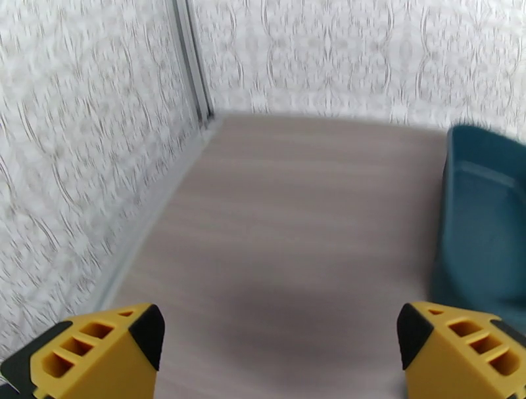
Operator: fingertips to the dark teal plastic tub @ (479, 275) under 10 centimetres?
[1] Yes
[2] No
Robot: [2] No
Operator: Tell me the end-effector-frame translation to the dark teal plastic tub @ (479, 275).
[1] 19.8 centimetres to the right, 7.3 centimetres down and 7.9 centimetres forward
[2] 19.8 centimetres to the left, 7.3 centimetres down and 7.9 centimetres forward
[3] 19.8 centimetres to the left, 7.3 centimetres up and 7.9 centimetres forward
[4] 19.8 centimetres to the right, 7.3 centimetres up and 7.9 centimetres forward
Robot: [1] 19.8 centimetres to the right, 7.3 centimetres down and 7.9 centimetres forward
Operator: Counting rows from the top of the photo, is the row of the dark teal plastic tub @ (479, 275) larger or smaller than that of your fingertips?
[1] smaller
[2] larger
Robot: [1] smaller
